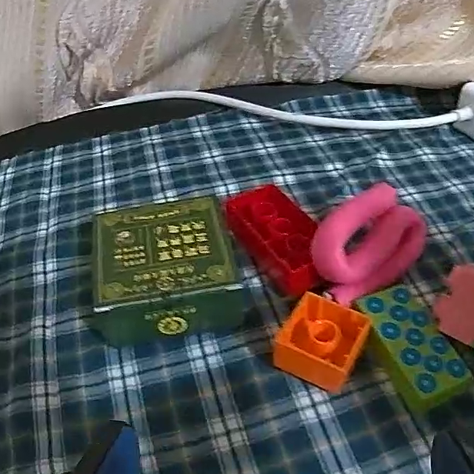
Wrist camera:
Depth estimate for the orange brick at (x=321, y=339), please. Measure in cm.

20.5 centimeters

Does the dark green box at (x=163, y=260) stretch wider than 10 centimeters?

no

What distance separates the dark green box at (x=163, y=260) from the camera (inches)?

8.2 inches

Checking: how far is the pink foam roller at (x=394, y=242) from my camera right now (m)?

0.232 meters

